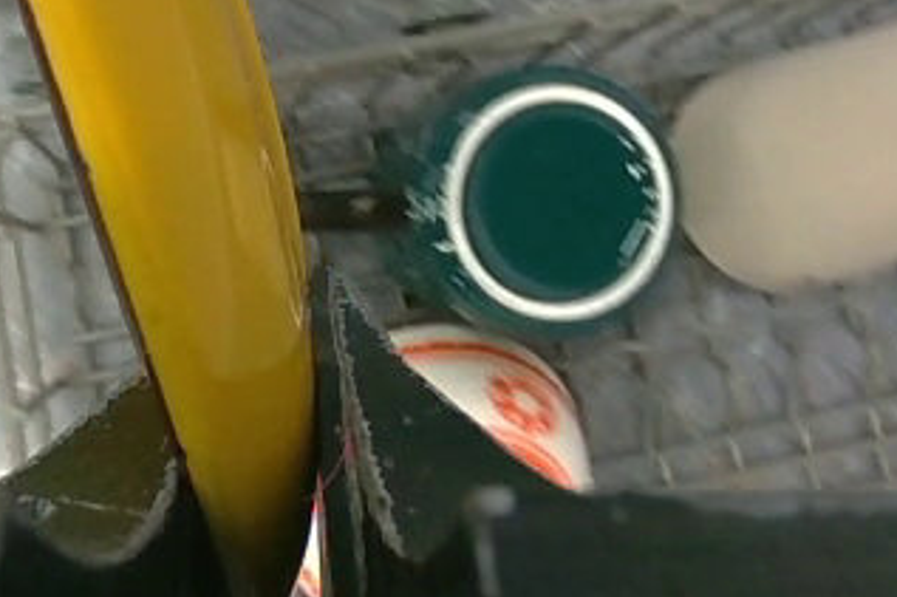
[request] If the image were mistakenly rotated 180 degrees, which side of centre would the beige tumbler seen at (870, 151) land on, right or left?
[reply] left
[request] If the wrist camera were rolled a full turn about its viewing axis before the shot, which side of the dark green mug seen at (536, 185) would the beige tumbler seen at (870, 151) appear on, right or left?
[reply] right
